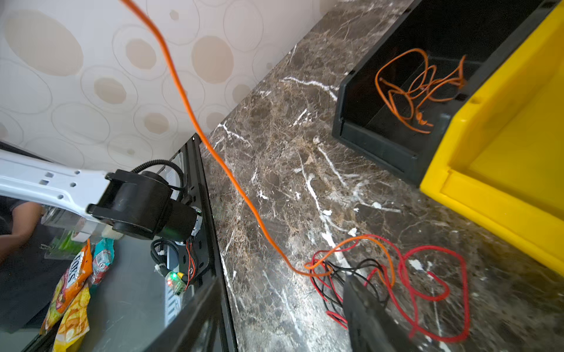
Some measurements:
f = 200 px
In the photo, does the black bin near column 480, row 30 need to be moved right or left to come in line with the stationary gripper?
Answer:
left
Which way sideways should the yellow bin near column 494, row 175 move so that it sits halfway across the photo horizontally?
Answer:
left
Image-space vertical direction of the black bin near column 480, row 30 relative to the yellow bin near column 494, row 175: up or down?
Answer:
up
